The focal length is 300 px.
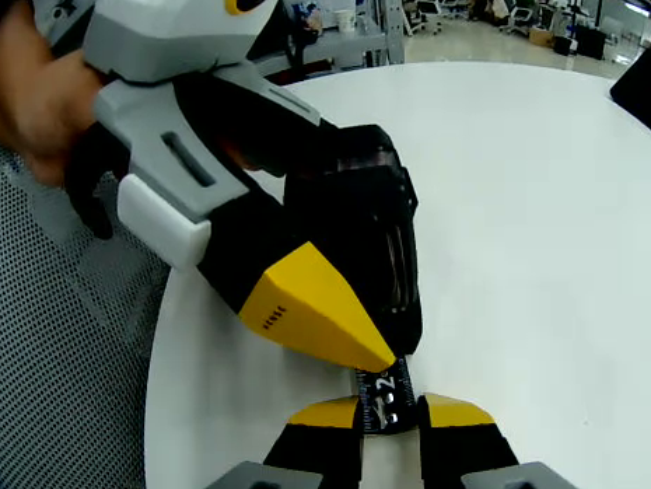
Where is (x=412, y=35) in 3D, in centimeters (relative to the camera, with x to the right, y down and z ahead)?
(98.0, -275.6, 307.1)

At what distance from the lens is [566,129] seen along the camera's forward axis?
8.54 inches

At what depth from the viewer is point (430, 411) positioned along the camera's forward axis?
0.270 feet

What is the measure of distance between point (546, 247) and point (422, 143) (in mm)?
137

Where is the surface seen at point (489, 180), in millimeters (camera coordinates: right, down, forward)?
(119, -49, 191)

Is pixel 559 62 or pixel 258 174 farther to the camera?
pixel 559 62

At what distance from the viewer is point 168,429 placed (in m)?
0.132

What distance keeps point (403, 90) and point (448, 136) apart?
0.124 metres

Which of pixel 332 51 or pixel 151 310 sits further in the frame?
pixel 332 51

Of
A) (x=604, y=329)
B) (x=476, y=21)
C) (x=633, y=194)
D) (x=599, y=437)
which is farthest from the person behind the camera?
(x=476, y=21)

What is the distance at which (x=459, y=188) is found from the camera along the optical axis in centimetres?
19.2

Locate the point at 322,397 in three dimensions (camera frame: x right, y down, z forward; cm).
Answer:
(-0.4, 7.2, 12.8)

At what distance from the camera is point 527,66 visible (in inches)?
13.56

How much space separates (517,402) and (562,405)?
2.5 cm

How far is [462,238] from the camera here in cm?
16.5

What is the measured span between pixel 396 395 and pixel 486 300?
71mm

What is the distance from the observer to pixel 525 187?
0.588ft

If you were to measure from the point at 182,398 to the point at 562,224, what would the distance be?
26.4 cm

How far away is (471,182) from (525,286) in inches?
3.56

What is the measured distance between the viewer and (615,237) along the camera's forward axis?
0.432 ft

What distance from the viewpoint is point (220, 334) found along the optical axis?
0.165 metres

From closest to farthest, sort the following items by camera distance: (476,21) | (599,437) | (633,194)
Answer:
1. (599,437)
2. (633,194)
3. (476,21)
